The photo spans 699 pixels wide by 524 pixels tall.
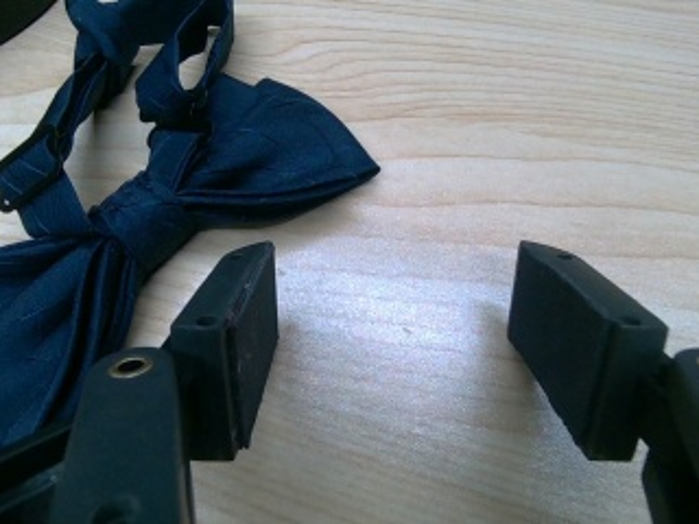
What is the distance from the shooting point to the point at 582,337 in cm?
7.2

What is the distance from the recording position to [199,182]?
11.4 cm

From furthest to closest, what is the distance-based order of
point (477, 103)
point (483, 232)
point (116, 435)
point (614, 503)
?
point (477, 103) > point (483, 232) > point (614, 503) > point (116, 435)

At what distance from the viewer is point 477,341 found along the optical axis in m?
0.112

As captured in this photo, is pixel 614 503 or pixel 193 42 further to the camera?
pixel 193 42

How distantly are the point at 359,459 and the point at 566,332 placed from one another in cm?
5.1

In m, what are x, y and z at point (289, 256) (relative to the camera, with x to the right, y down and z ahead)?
(-0.015, -0.001, 0.122)

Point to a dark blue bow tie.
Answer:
(127, 197)

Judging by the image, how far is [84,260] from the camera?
0.102 m

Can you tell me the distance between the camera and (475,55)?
0.157m

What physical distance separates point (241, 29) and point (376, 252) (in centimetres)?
9.9

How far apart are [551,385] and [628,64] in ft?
0.420

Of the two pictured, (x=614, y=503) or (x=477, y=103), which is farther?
(x=477, y=103)

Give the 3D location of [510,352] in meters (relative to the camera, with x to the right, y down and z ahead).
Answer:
(0.038, 0.021, 0.111)

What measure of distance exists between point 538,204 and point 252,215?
7.7 cm

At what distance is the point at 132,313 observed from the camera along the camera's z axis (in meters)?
0.109

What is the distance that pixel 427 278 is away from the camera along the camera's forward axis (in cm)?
12.0

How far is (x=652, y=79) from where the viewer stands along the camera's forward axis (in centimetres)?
15.2
